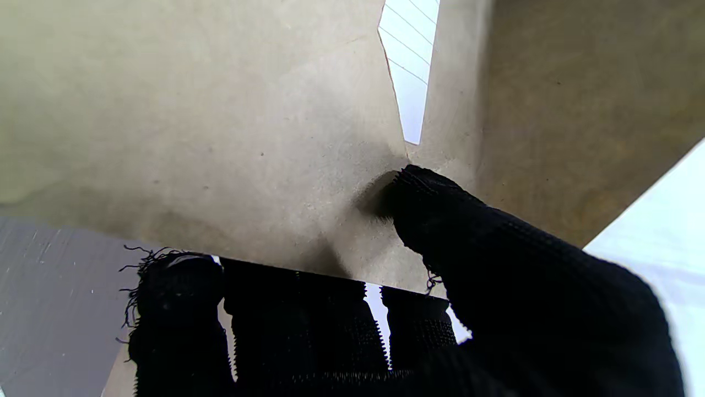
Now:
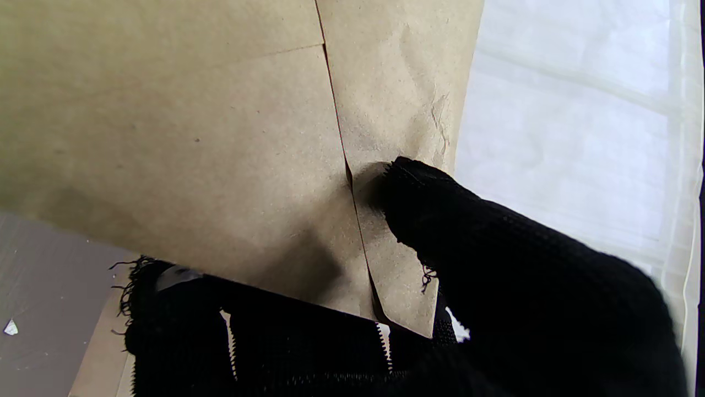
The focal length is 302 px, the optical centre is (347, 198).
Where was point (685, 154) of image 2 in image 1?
out of view
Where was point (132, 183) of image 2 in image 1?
moved
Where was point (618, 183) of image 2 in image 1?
[694, 197]
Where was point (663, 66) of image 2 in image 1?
out of view
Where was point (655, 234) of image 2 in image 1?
out of view
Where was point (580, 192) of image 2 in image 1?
[647, 210]
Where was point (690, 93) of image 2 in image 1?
out of view
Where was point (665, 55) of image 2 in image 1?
out of view
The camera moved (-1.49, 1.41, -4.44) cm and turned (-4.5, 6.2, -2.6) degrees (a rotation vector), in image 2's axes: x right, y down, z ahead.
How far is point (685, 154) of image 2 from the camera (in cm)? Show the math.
Same point in image 1: out of view, so can't triangulate
Depth by eye ≈ 67.2 cm
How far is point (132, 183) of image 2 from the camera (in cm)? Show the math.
Same point in image 1: it moved, so can't triangulate
Depth by eye ≈ 6.5 cm
